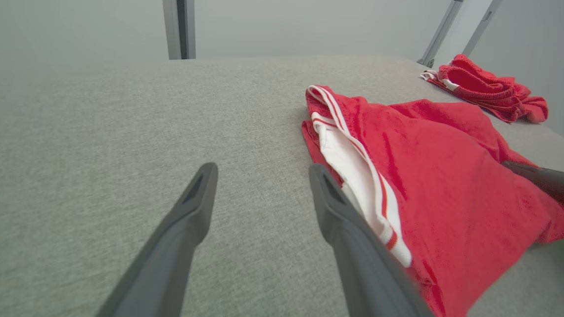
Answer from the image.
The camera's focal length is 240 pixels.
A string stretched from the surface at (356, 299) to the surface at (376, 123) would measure 16.8 cm.
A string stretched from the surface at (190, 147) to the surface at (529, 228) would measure 24.9 cm.
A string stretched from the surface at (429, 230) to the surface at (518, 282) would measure 8.2 cm.
